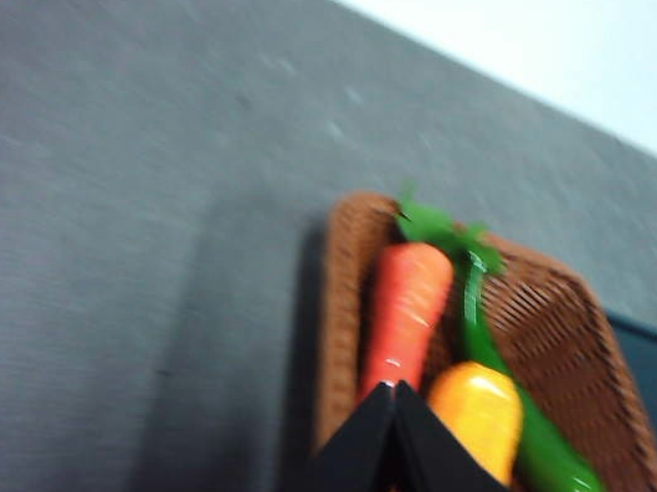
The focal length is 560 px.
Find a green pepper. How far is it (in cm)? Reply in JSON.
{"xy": [533, 460], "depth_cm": 30.5}
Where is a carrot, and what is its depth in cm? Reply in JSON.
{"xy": [407, 316], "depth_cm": 29.4}
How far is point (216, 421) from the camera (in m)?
0.268
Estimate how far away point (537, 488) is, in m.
0.302
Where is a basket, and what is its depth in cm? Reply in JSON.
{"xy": [558, 336], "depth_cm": 38.2}
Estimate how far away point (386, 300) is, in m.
0.300
